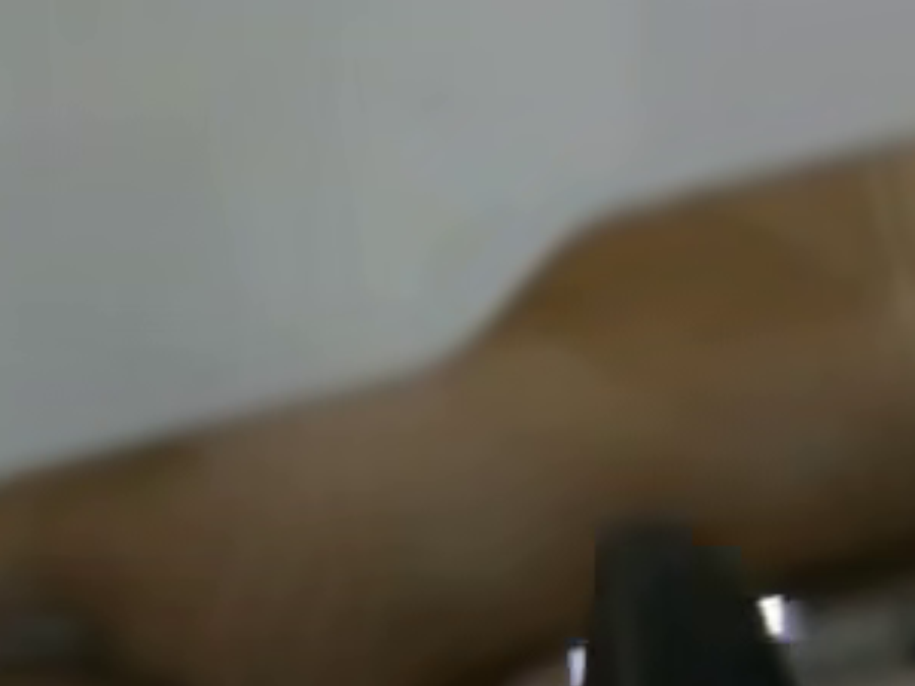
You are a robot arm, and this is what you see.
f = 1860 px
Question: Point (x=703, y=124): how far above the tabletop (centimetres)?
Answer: 0.0 centimetres

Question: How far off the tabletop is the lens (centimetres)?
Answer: 44.6 centimetres

